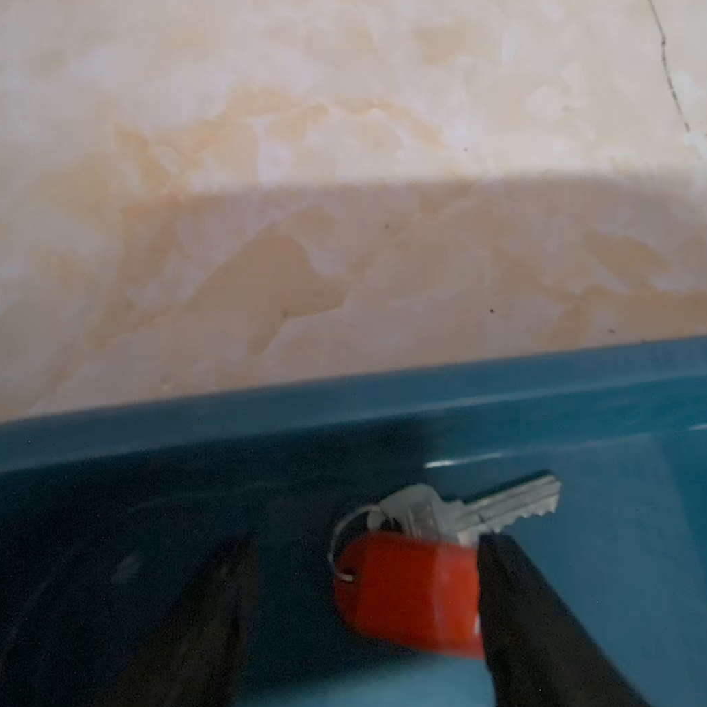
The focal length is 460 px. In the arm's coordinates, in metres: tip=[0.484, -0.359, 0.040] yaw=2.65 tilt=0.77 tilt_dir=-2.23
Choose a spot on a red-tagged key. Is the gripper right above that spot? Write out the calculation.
Red-tagged key: pixel (408, 599)
Spot straight below the gripper: (352, 542)
Gap right in the image ≈ 0.013 m
Gap up in the image ≈ -0.011 m
Image right, in the arm's axes = (cos(yaw), sin(yaw)) = (cos(2.65), sin(2.65)) = (-0.882, 0.472)
Image up, in the arm's axes = (-sin(yaw), cos(yaw)) = (-0.472, -0.882)
Move = gap right × image right + gap up × image up = 0.013 × (-0.882, 0.472) + (-0.011) × (-0.472, -0.882) = (-0.006, 0.016) m
Target = tip + move = (0.484, -0.359) + (-0.006, 0.016) = (0.478, -0.343) m
Distance to move = √((-0.006)² + 0.016²) = 0.017 m
Lined up (within 0.02 m)? 0.017 < 0.02, so yes
